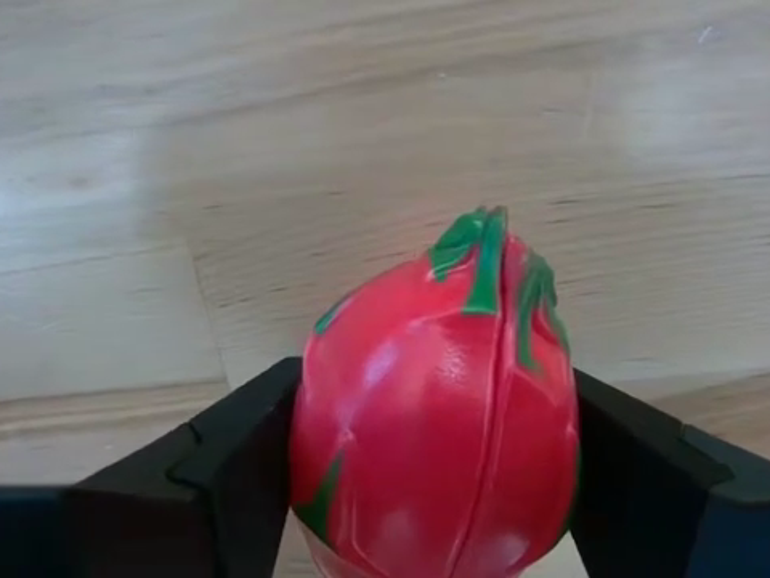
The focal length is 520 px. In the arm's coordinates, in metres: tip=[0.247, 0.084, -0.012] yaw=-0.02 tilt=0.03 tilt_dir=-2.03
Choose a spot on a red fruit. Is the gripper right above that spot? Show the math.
Red fruit: at (437, 424)
Going straight down, the gripper lands at: (429, 384)
Error right in the picture: about -0.001 m
Error up in the picture: about 0.015 m (measured in the arm's xy plane; from this camera angle, the point appears below the landing spot)
Picture right, in the arm's axes = (cos(yaw), sin(yaw)) = (cos(-0.02), sin(-0.02)) = (1.000, -0.020)
Picture up, in the arm's axes = (-sin(yaw), cos(yaw)) = (0.020, 1.000)
Move = error right * picture right + error up * picture up = -0.001 * (1.000, -0.020) + 0.015 * (0.020, 1.000) = (-0.001, 0.015) m
New position = tip + move = (0.247, 0.084) + (-0.001, 0.015) = (0.246, 0.099) m
Distance to move = sqrt((-0.001)^2 + 0.015^2) = 0.015 m
Lined up (within 0.02 m)? 0.015 < 0.02, so yes
